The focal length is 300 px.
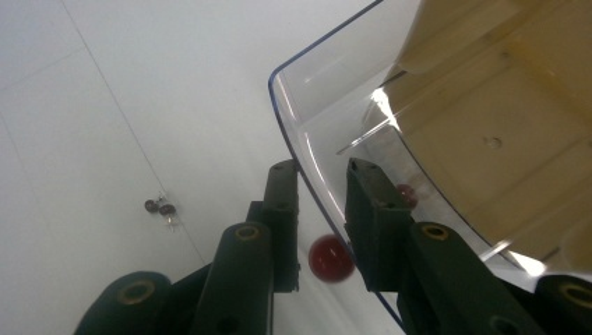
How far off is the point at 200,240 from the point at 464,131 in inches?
8.71

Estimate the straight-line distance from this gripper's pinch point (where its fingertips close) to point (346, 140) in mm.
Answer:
148

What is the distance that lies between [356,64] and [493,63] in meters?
0.111

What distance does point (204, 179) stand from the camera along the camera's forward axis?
0.813 ft

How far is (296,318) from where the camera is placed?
0.219 metres

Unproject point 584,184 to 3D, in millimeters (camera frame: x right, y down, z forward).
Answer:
(213, 13, 222)

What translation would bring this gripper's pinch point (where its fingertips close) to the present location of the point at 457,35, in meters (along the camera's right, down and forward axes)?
(0.074, -0.074, 0.043)

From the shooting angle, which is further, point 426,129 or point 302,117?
point 302,117

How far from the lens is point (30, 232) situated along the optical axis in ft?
0.787

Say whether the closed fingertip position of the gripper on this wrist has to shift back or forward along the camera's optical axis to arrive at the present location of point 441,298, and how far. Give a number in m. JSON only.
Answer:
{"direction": "back", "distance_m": 0.059}

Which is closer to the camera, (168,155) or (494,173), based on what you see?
(494,173)

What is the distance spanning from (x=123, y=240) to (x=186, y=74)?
0.494 feet

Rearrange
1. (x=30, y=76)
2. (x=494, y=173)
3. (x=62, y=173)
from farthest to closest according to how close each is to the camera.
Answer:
1. (x=30, y=76)
2. (x=62, y=173)
3. (x=494, y=173)

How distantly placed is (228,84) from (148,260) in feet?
0.522

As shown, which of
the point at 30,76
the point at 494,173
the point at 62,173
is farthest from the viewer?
the point at 30,76

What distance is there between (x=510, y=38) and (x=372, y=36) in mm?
113

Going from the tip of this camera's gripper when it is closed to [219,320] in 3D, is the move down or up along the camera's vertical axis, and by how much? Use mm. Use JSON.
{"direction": "down", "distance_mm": 17}

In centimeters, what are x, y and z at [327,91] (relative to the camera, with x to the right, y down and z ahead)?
(2.8, -6.6, 26.6)

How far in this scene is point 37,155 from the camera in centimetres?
25.7

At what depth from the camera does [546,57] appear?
0.781ft

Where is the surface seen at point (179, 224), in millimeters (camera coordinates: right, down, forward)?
(-91, 45, 239)

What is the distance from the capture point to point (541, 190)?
0.727ft

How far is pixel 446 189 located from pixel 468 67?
4.10 inches

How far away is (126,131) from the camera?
261 mm

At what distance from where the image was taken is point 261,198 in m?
0.242

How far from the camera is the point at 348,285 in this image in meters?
0.224

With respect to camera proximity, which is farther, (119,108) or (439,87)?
(119,108)
